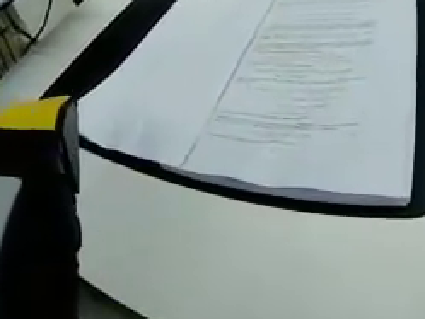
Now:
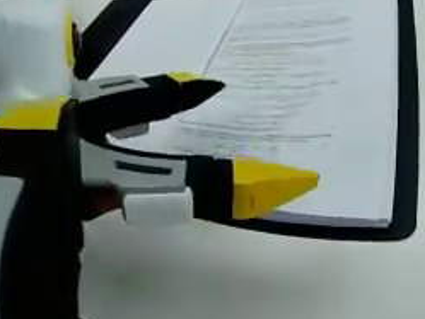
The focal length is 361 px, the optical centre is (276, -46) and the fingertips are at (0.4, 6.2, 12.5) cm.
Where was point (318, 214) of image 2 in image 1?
[342, 192]
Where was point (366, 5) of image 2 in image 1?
[388, 12]
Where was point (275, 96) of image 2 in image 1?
[305, 89]
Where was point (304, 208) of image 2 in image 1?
[331, 188]
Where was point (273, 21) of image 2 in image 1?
[302, 22]
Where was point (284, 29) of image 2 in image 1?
[312, 30]
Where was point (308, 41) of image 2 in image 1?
[334, 42]
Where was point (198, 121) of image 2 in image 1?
[232, 110]
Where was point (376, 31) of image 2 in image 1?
[397, 36]
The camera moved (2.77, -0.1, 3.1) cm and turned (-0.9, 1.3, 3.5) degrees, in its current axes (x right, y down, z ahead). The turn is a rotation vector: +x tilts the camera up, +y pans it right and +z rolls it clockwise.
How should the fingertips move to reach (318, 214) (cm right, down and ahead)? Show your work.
In image 1: (342, 192)
Lens distortion: too large to triangulate
Depth ~ 18.0 cm
Right of the camera ~ 2.6 cm
Down from the camera ~ 16.1 cm
From the fingertips = (right, down, depth) - fingertips = (2.6, 16.1, 18.0) - (0.4, 6.2, 12.5) = (2.2, 9.9, 5.5) cm
If I closed now, would that point be between the fingertips? no
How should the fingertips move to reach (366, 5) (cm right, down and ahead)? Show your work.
In image 1: (388, 12)
Lens distortion: too large to triangulate
Depth ~ 35.9 cm
Right of the camera ~ 9.1 cm
Down from the camera ~ 5.3 cm
From the fingertips = (right, down, depth) - fingertips = (9.1, 5.3, 35.9) - (0.4, 6.2, 12.5) = (8.7, -0.9, 23.4) cm
If I closed now, would that point be between the fingertips? no
